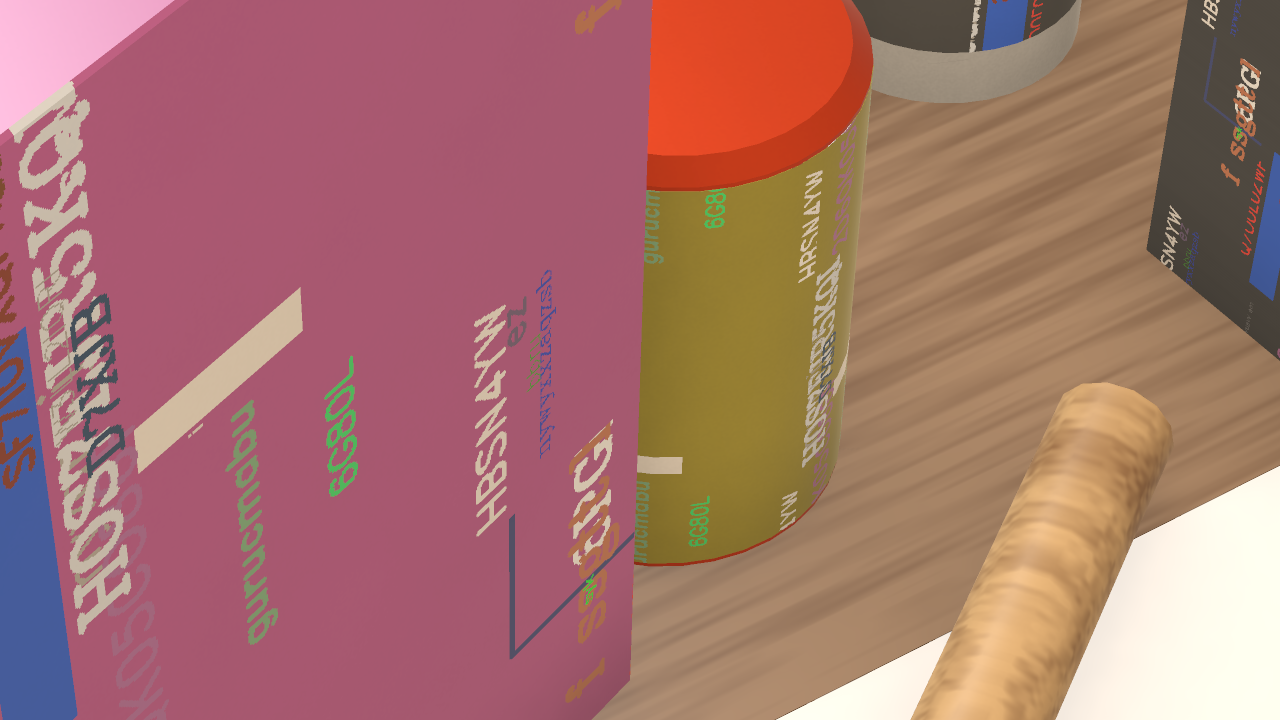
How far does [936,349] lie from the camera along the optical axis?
787 millimetres

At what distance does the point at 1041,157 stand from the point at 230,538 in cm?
31.4

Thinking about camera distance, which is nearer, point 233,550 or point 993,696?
point 233,550

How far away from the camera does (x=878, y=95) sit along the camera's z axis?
2.764 ft

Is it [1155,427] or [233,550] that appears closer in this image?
[233,550]

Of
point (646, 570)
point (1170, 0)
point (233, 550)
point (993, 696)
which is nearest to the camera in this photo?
point (233, 550)

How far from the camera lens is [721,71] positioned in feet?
2.232

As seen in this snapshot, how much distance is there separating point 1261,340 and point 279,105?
325 millimetres

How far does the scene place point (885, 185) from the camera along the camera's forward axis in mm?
822

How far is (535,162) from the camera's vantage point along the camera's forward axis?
0.591 meters

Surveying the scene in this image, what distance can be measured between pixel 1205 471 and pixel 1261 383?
2.9cm

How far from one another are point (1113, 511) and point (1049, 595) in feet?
0.092

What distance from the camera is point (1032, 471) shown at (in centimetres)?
73.5

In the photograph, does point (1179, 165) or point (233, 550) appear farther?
point (1179, 165)

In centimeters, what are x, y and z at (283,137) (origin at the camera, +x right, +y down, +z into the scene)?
(-5.0, -3.1, 52.4)

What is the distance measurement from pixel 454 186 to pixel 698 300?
0.121 meters

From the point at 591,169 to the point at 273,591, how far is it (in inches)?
3.42

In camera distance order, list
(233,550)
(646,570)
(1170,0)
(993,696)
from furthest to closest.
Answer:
(1170,0) → (646,570) → (993,696) → (233,550)

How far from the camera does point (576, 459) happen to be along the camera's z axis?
0.654m

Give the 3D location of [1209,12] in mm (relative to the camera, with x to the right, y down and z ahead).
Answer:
(115, -70, 754)

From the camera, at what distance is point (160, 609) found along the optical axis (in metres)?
0.555

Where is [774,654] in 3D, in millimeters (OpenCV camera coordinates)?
(26, 57, 727)

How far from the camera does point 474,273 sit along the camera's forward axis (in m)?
0.590
